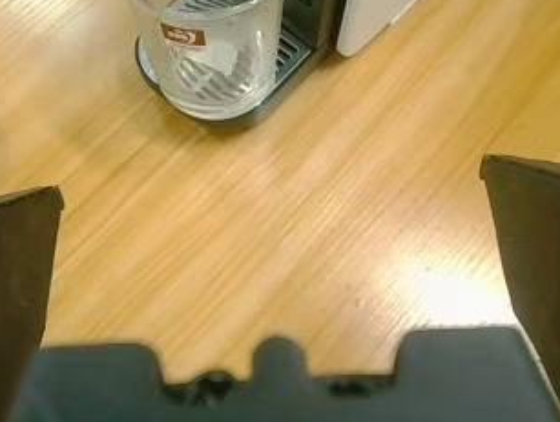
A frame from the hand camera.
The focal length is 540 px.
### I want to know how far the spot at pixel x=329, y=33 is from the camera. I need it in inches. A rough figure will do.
About 12 inches from the camera.

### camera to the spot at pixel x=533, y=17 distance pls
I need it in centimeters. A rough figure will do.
Approximately 36 centimeters.

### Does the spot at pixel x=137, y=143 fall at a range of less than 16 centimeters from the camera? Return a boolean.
False

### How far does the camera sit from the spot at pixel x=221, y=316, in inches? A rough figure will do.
Depth: 11 inches.

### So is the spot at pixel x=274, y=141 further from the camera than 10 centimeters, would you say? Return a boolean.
True

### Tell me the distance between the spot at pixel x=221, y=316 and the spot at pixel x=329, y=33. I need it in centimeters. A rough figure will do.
That's roughly 17 centimeters.

